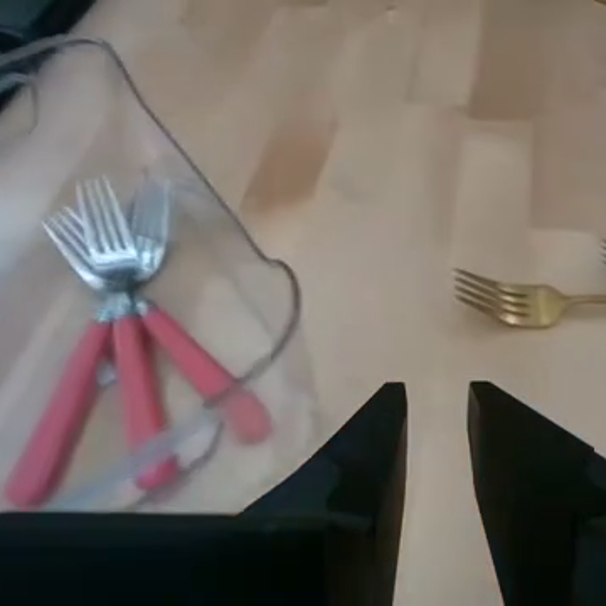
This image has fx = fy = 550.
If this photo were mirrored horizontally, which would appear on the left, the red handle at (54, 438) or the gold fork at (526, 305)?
The gold fork

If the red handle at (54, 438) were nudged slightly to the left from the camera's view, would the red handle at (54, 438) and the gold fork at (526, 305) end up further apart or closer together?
Further apart

